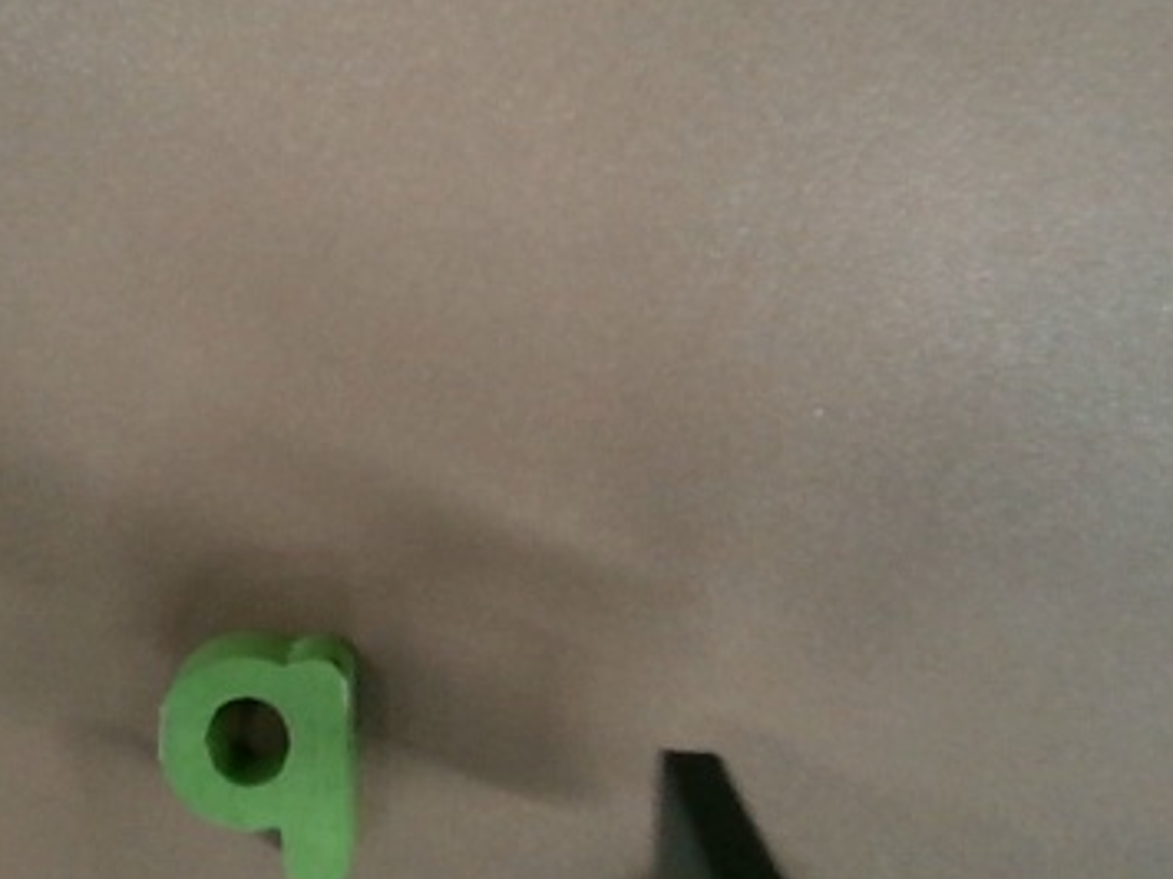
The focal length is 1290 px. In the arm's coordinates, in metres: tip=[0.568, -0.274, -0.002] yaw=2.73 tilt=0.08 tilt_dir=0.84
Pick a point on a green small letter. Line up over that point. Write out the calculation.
Green small letter: pixel (259, 745)
Going straight down, the gripper lands at: (316, 835)
Offset right in the picture ≈ -0.007 m
Offset up in the picture ≈ 0.011 m
Picture right, in the arm's axes = (cos(yaw), sin(yaw)) = (cos(2.73), sin(2.73)) = (-0.916, 0.400)
Picture up, in the arm's axes = (-sin(yaw), cos(yaw)) = (-0.400, -0.916)
Move = offset right × picture right + offset up × picture up = -0.007 × (-0.916, 0.400) + 0.011 × (-0.400, -0.916) = (0.002, -0.013) m
Goal = tip + move = (0.568, -0.274) + (0.002, -0.013) = (0.570, -0.287) m
Length of the move = √(0.002² + (-0.013)²) = 0.013 m
Lined up before moving (within 0.02 m)? 0.013 < 0.02, so yes
